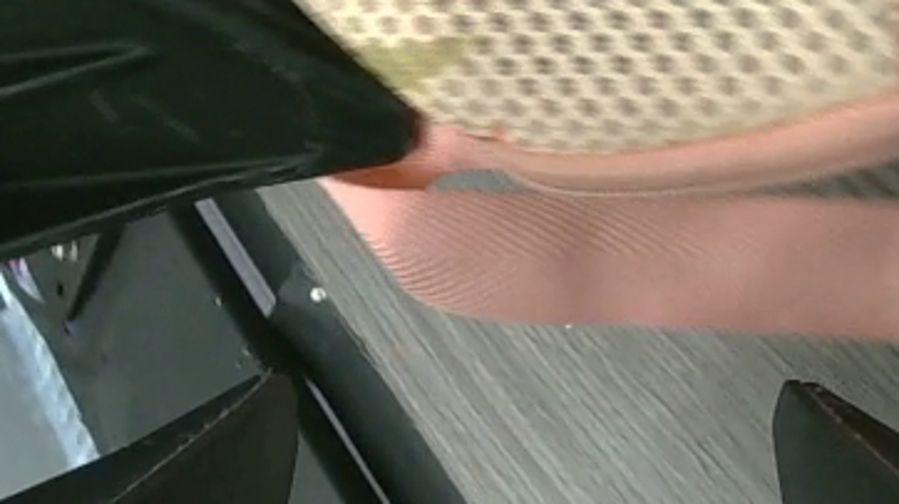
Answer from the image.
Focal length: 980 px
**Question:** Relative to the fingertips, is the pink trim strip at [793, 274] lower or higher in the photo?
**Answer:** In the photo, the pink trim strip at [793, 274] appears higher than the fingertips.

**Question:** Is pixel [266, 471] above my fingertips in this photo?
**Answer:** No.

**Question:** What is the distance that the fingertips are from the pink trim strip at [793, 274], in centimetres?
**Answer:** Something like 6.0 centimeters.

